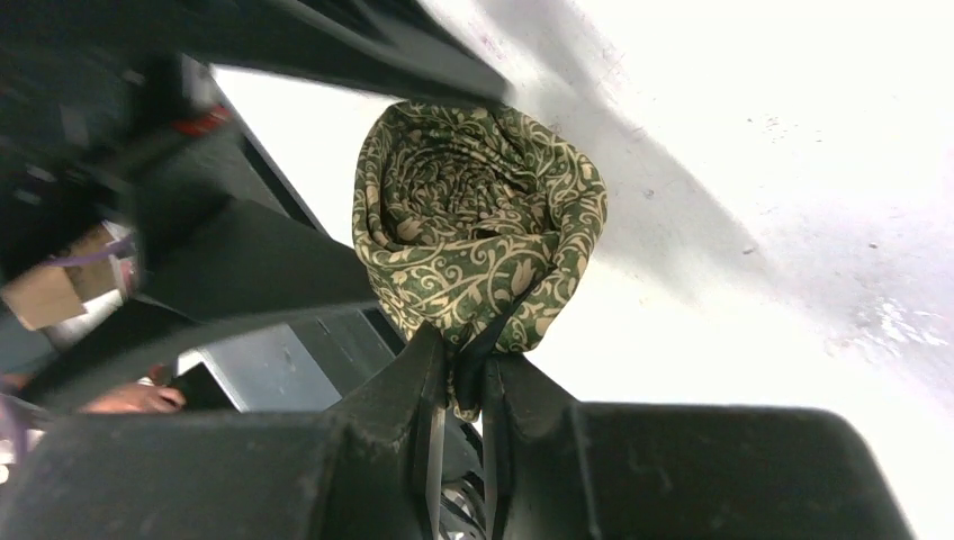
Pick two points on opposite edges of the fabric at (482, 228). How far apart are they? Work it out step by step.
Actual size ≈ 6.4 cm
Opposite edges: (352, 223), (599, 234)
Apparent size = √((599 − 352)² + (234 − 223)²) = 247 px
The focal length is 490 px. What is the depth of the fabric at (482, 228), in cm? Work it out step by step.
Distance from the camera = focal length × actual size / apparent size = 490 × 6.4 / 247 = 12.7 cm
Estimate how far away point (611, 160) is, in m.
0.180
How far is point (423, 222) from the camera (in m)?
0.137
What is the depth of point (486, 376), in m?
0.102
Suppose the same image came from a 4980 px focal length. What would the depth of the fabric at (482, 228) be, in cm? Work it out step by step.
Distance from the camera = focal length × actual size / apparent size = 4980 × 6.4 / 247 = 129.0 cm
